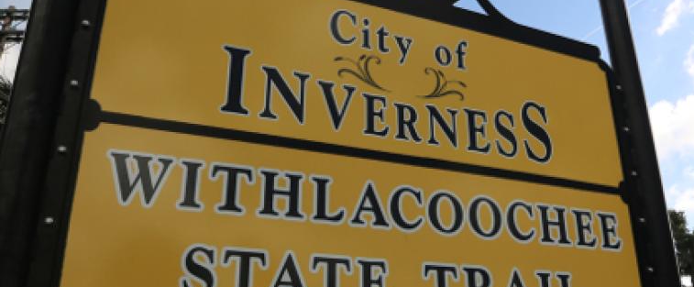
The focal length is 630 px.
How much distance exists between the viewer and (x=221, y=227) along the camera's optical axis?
134 centimetres

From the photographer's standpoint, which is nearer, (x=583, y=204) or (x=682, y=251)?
(x=583, y=204)

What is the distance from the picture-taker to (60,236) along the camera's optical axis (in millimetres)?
1238

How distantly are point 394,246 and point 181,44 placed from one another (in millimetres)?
665

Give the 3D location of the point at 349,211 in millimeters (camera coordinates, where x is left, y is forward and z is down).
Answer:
(-9, 1465, 158)

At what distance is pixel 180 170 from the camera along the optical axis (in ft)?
4.45

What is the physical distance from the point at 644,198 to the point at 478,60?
0.65 meters

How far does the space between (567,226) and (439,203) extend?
40 cm

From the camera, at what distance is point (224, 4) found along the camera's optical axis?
1600 mm

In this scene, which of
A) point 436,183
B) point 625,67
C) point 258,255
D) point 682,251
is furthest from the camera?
point 682,251

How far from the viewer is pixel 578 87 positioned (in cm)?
196

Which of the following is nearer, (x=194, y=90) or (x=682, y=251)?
(x=194, y=90)

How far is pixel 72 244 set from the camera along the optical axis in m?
1.23

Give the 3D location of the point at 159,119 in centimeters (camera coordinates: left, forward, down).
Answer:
(39, 139, -5)

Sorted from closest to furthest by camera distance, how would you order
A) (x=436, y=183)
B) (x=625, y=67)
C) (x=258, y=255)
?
(x=258, y=255)
(x=436, y=183)
(x=625, y=67)

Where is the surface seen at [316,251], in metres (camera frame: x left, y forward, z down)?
(0.06, 1.39, 0.24)

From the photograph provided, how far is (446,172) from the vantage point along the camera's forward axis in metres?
1.61

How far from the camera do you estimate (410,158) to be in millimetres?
1594

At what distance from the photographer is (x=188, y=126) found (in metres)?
1.40

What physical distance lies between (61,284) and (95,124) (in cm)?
33

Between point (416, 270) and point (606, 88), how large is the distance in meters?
1.00

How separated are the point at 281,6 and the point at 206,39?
24 cm

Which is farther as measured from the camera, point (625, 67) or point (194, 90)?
point (625, 67)
